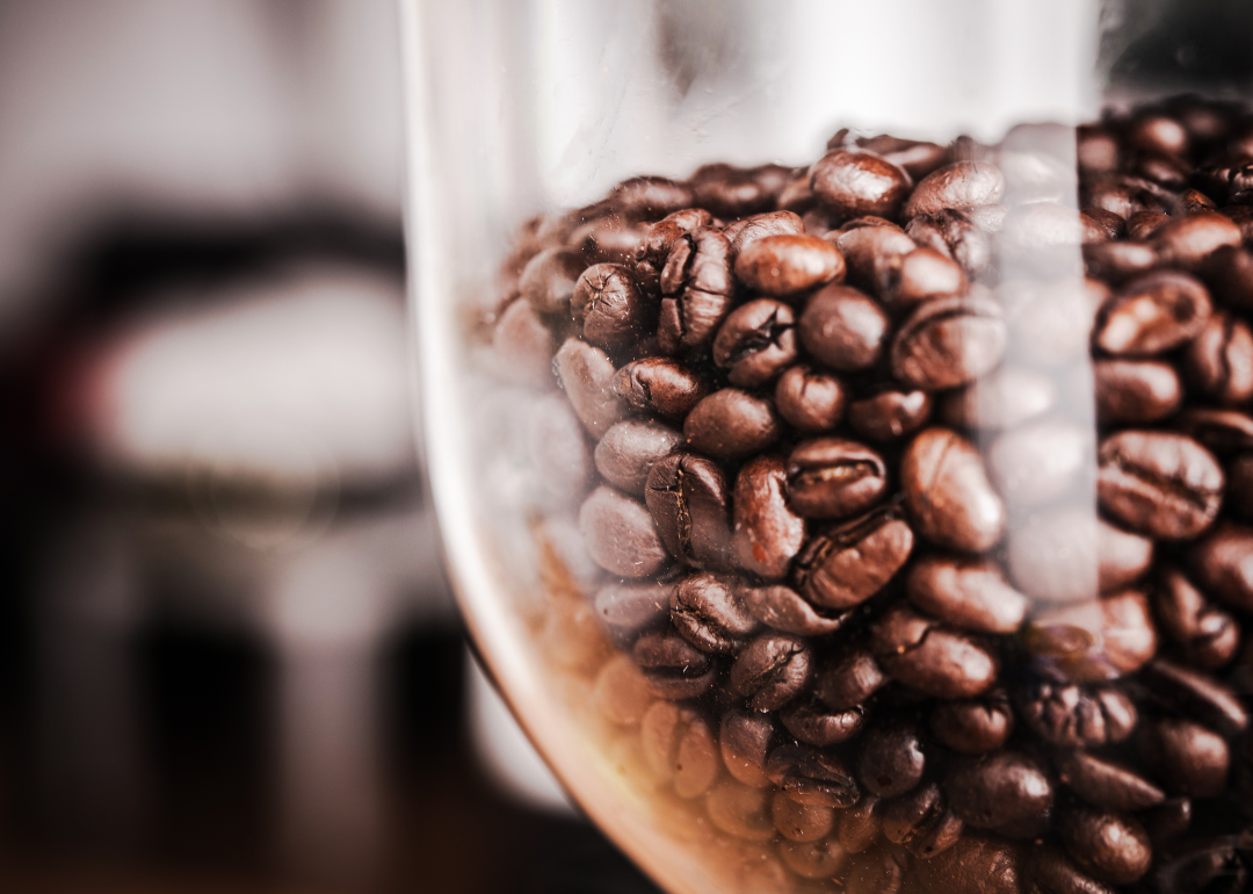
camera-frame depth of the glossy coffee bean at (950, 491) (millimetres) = 81
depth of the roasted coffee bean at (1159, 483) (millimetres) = 78
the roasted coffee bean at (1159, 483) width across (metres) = 0.009
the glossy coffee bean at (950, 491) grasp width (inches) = 0.3
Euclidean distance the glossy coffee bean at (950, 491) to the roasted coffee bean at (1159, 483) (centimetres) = 1.7
